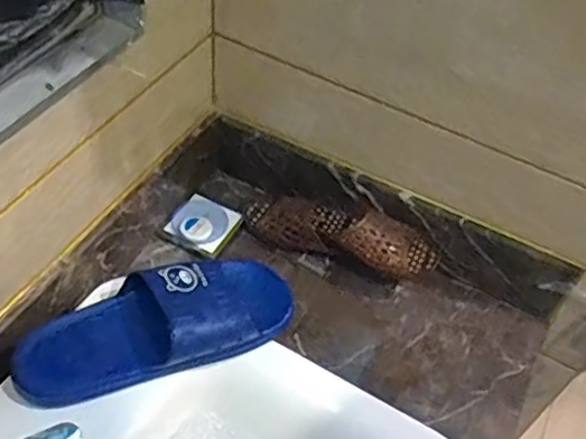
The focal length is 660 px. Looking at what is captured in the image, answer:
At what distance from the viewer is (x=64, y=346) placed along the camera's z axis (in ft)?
2.07

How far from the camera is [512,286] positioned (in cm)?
84.7

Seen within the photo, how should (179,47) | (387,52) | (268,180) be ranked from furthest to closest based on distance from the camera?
(268,180) → (179,47) → (387,52)

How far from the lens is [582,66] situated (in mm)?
620

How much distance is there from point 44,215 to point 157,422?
24.0 cm

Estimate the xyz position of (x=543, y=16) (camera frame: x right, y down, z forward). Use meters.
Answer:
(0.231, -0.188, 0.603)

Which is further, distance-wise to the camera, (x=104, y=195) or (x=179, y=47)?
(x=179, y=47)

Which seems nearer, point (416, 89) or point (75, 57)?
point (75, 57)

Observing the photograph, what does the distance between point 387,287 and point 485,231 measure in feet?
0.48

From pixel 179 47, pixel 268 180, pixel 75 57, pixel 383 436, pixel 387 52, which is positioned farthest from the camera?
pixel 268 180

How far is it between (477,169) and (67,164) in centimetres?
45.6

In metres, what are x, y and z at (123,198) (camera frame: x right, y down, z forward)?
(-0.204, -0.025, 0.792)

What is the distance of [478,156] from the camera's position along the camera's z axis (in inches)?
29.66

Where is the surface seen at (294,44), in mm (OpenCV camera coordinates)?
(1, -209, 780)

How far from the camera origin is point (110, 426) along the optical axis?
615 millimetres

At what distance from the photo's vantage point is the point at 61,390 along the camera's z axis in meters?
0.61

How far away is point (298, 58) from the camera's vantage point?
793 millimetres

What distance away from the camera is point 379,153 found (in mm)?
824

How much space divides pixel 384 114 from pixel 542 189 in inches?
7.90

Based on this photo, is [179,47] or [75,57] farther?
[179,47]

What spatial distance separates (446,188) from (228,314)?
0.33 metres

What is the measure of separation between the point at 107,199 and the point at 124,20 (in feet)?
0.80

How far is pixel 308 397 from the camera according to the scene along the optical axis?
2.189ft
